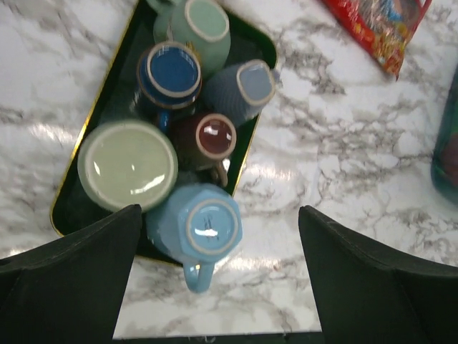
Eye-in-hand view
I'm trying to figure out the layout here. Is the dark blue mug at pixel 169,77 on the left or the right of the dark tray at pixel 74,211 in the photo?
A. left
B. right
B
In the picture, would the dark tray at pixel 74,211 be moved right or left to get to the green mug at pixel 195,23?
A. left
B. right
B
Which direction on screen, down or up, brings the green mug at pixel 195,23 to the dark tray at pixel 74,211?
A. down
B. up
A
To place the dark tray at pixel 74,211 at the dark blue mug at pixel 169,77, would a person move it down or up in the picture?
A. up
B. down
A
